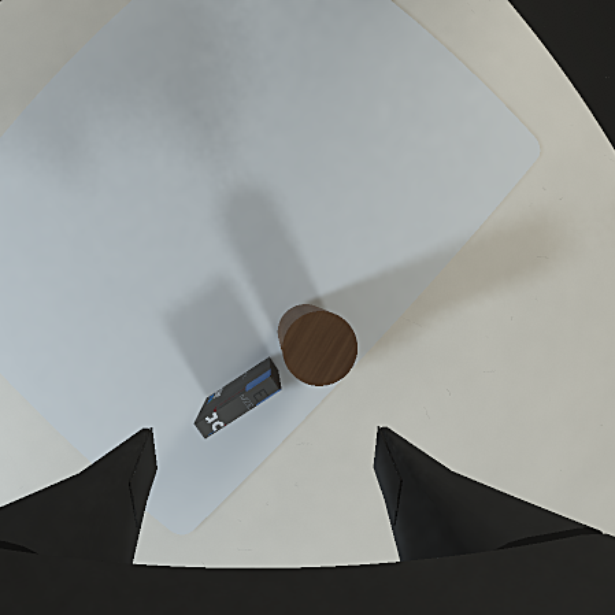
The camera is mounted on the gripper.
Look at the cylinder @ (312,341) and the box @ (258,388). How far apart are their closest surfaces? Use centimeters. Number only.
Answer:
0.8
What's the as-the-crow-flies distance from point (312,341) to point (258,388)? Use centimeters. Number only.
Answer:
3.6
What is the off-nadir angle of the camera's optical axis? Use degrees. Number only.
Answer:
5
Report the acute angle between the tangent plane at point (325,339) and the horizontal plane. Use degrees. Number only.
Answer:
0
